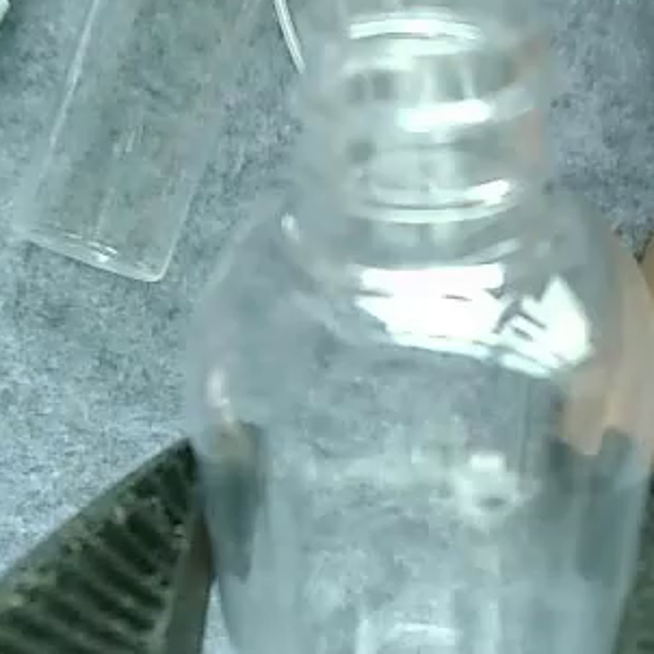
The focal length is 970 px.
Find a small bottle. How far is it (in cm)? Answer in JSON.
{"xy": [111, 187], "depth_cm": 28.0}
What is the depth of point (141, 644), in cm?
8.9
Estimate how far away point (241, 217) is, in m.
0.281
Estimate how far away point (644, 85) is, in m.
0.284
